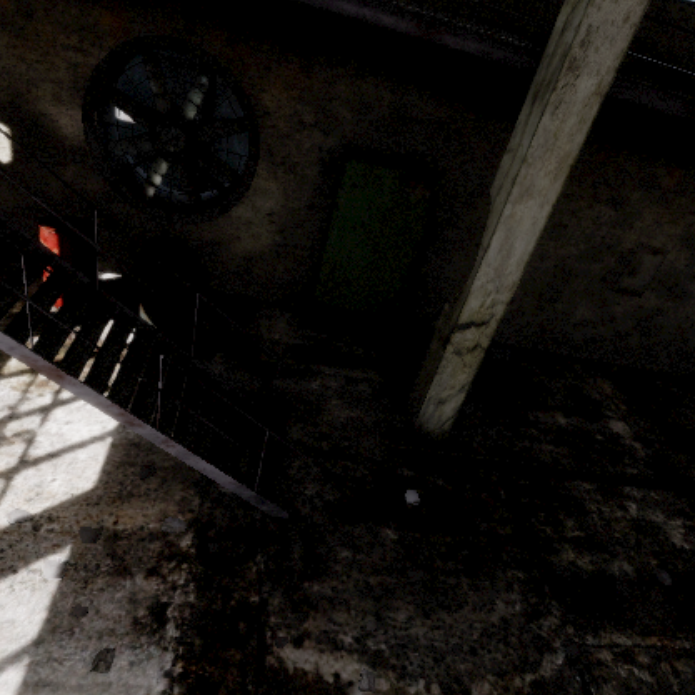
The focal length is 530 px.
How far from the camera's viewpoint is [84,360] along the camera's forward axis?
412cm

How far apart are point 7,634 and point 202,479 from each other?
1985mm

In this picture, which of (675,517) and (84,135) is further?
(84,135)

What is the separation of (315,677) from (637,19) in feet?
18.3

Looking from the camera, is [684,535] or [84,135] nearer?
[684,535]

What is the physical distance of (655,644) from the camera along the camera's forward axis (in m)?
4.64

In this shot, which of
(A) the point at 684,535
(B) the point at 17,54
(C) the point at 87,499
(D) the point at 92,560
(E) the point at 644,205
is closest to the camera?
(D) the point at 92,560

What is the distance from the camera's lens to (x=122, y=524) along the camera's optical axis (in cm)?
437

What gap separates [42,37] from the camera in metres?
6.69

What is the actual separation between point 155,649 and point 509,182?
488 cm

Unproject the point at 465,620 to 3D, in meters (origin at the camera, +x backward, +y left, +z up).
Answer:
(-4.36, -1.02, -2.38)

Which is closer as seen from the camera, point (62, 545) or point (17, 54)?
point (62, 545)

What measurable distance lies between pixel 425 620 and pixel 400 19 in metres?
5.08

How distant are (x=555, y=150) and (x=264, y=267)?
4.66 metres

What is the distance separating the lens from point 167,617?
3.75 m

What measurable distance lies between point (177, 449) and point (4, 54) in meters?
5.56

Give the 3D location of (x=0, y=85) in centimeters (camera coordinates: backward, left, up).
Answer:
(-687, 421, 311)

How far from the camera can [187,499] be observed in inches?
188

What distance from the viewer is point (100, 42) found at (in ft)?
22.2

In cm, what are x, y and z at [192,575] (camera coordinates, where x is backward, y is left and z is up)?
(-410, 125, -186)

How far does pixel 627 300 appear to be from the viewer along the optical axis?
30.7ft

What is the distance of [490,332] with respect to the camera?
5.82m

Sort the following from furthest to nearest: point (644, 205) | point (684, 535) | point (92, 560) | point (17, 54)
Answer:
1. point (644, 205)
2. point (17, 54)
3. point (684, 535)
4. point (92, 560)
